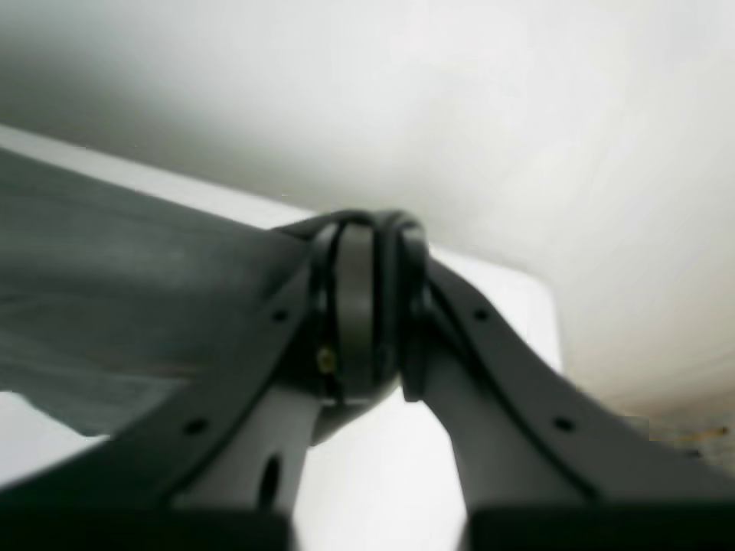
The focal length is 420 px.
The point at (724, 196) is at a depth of 573 mm.
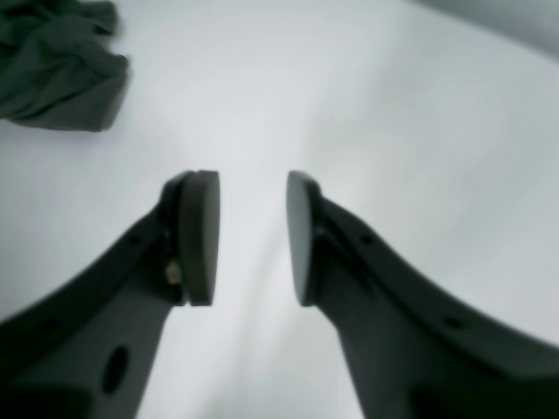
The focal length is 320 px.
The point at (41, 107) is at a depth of 314 mm.
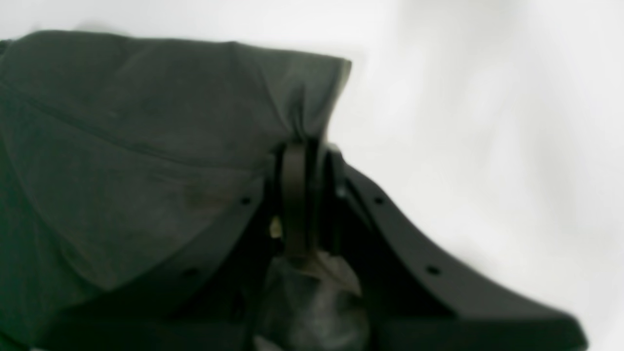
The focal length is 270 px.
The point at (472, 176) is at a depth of 110 mm.
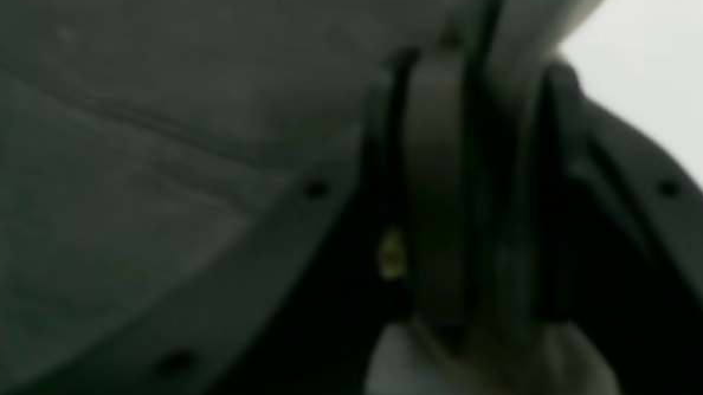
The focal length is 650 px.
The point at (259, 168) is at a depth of 138 mm.
